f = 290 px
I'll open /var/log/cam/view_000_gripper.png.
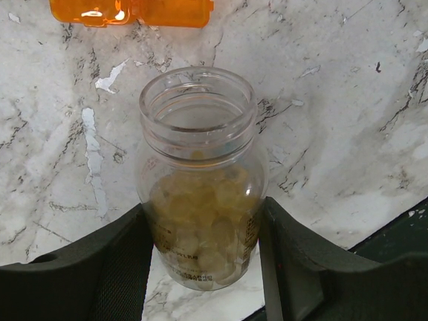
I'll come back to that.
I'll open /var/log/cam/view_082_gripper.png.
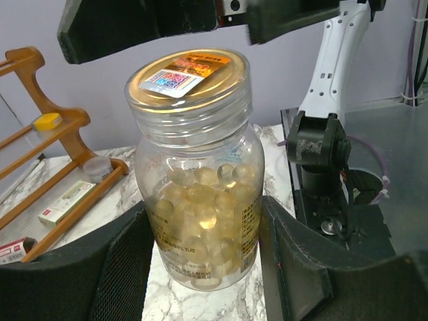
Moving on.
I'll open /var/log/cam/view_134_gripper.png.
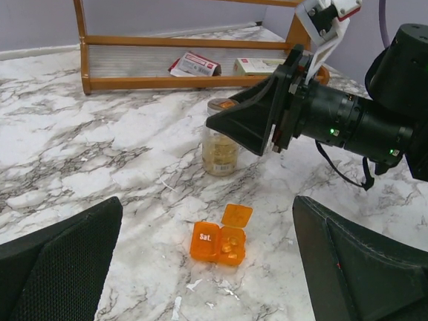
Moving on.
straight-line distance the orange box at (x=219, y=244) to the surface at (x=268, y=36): 69.9 cm.
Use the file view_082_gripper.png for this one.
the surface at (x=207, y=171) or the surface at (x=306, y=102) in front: The surface at (x=207, y=171).
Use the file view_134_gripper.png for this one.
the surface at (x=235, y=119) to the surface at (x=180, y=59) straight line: 30.7 cm.
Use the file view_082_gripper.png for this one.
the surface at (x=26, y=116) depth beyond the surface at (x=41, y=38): 14.6 cm.
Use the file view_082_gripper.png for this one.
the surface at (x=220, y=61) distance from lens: 9.0 cm.
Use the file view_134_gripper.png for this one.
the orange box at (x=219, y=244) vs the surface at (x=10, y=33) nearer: The orange box at (x=219, y=244).
